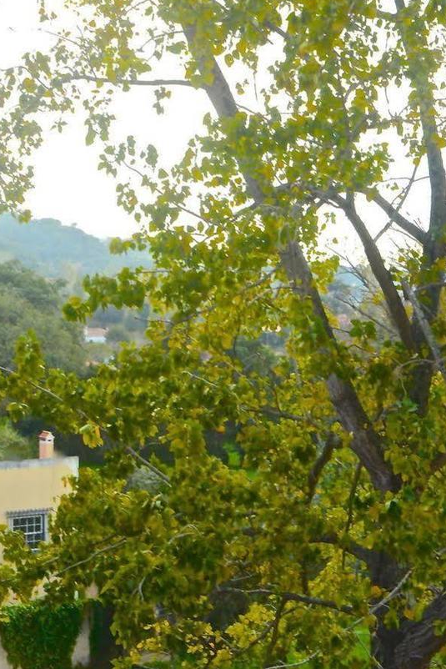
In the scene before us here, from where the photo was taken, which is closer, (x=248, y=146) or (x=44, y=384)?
(x=248, y=146)

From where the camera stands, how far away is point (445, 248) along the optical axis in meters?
7.84

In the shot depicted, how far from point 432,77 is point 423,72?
1742mm

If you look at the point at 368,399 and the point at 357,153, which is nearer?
the point at 357,153

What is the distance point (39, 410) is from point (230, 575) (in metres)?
1.66

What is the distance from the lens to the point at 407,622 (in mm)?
8147

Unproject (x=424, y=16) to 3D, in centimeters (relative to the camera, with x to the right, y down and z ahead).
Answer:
(119, -188, 674)

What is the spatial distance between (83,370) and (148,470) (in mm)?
30506

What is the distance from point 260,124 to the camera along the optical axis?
7025 millimetres

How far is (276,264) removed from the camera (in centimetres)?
831

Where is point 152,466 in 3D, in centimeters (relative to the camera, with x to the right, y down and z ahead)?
(-51, 94, 822)

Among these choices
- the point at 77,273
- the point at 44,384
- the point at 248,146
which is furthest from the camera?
the point at 77,273

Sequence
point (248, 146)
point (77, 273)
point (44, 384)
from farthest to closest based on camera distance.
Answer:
point (77, 273) > point (44, 384) > point (248, 146)

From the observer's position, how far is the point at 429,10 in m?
6.39

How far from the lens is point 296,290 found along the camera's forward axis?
7716mm

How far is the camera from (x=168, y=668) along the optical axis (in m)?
8.09

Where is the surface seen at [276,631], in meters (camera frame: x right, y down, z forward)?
(0.34, 1.95, 7.79)

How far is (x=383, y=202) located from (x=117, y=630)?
3.27 metres

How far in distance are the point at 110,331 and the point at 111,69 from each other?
4612 cm

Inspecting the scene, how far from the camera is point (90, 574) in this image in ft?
25.2

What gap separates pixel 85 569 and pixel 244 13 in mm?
3819

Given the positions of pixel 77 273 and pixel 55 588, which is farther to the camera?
pixel 77 273

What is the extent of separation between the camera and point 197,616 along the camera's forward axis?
26.9 feet
